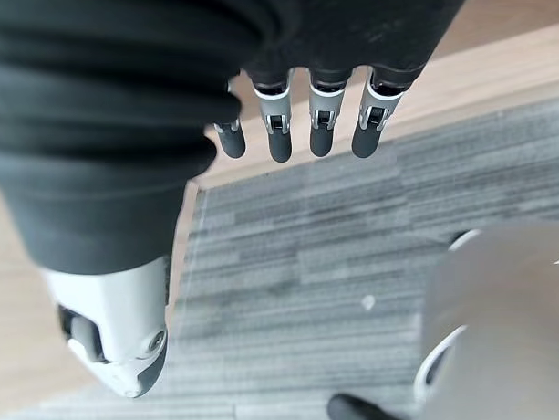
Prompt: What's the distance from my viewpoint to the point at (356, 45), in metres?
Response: 0.069 metres

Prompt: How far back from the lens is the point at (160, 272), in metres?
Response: 0.067 metres

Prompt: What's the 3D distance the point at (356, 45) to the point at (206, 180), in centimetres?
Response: 65.8 centimetres

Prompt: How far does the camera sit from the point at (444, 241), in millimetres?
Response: 577 millimetres

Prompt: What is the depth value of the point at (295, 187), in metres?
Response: 0.684 metres

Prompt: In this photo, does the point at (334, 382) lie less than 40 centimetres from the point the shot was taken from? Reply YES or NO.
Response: NO

